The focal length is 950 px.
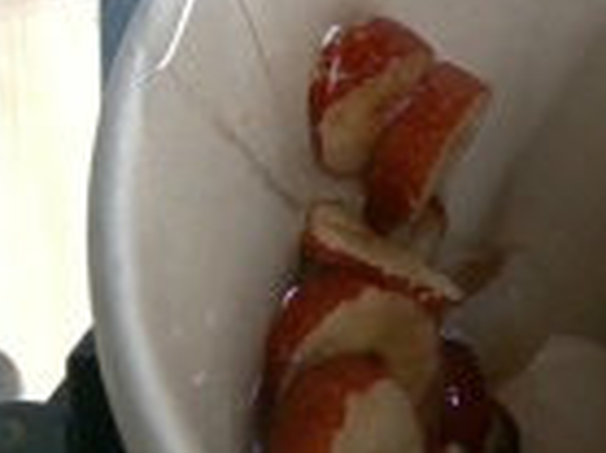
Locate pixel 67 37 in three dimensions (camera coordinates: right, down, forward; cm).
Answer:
(-11.3, -9.4, 49.0)

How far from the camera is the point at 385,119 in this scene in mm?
104

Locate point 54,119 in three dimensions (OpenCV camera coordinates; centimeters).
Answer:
(-11.7, -5.2, 48.3)

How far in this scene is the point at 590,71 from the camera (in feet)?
0.39

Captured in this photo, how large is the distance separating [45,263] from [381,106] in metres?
0.40

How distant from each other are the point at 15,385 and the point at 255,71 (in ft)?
1.33

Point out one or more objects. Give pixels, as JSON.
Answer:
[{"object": "red date slices", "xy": [381, 394]}]

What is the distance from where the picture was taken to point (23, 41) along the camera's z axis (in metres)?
0.47

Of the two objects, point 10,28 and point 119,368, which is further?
point 10,28

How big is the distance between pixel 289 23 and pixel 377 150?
0.02 metres

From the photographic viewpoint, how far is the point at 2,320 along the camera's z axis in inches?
18.03

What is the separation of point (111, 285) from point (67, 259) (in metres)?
0.43

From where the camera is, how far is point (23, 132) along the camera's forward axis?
0.47 meters

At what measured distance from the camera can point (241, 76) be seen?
89mm

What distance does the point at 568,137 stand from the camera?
12.9 cm

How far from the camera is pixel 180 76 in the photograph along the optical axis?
0.269ft
